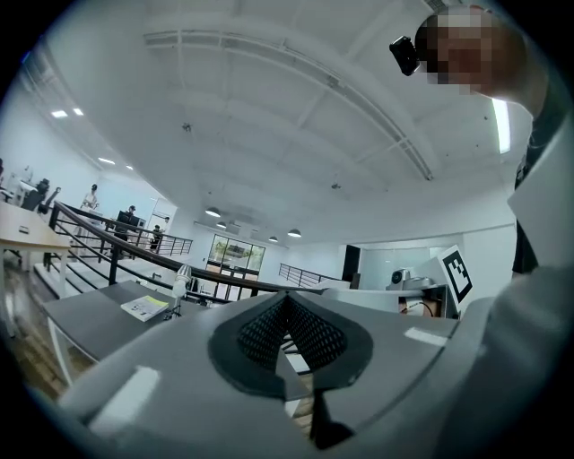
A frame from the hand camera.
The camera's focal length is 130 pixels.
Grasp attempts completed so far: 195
If you measured from the camera, how much farther would point 191,224 be than point 281,166?
2.80m.

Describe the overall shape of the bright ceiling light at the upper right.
It is a long, narrow strip.

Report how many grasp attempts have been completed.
195 grasp attempts

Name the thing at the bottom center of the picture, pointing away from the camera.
It is a dark gripper with two textured fingers.

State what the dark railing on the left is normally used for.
Keeping people from falling off an edge

